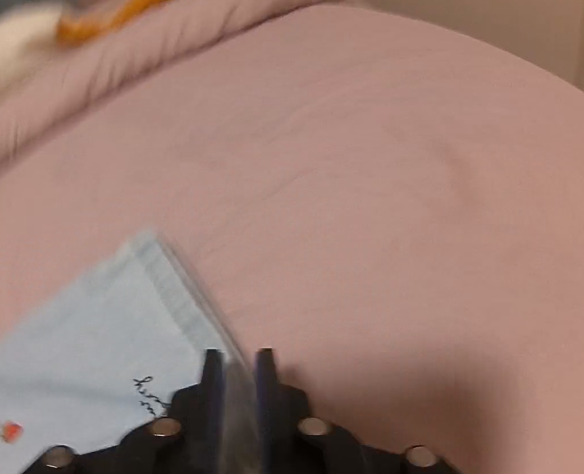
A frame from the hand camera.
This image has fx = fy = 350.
The camera is separated from the spot at pixel (147,105) by 34.4 cm.
The spot at pixel (458,125) lies at roughly 22.0 cm from the camera.
The depth of the spot at pixel (344,217) is 18.6 cm.
